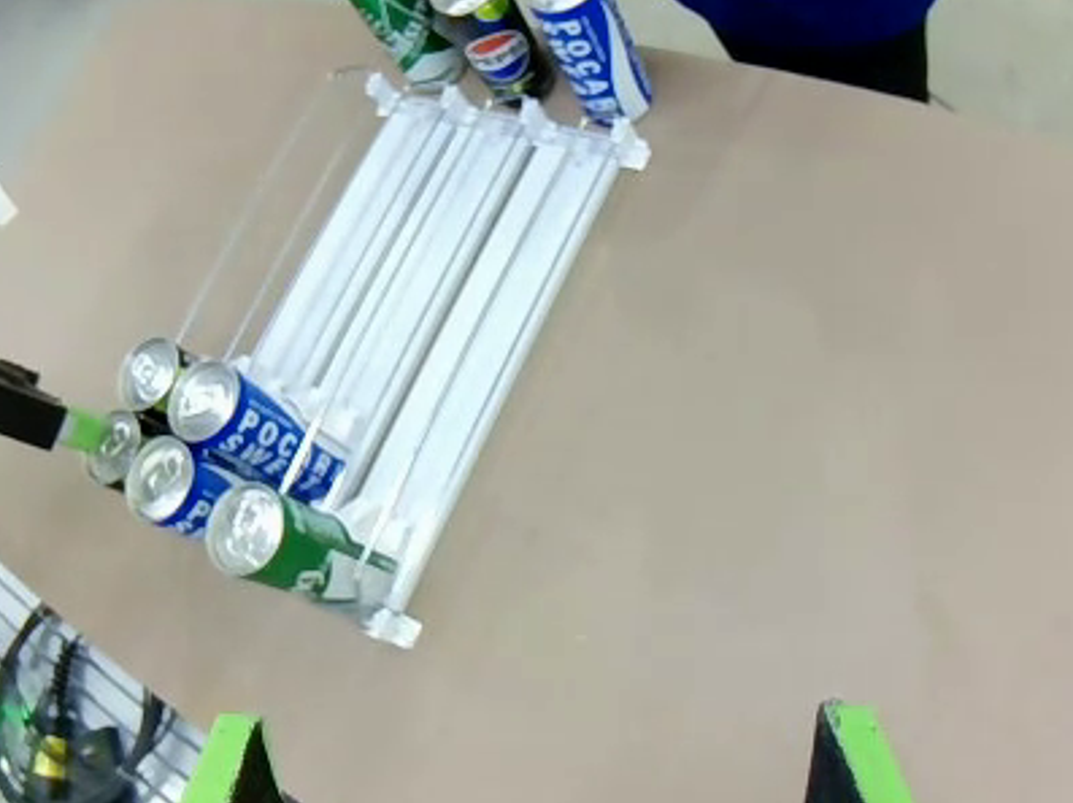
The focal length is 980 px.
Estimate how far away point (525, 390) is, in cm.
64.3
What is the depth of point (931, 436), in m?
0.546
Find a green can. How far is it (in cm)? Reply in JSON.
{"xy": [268, 539], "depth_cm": 50.2}
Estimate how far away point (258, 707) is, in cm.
63.3
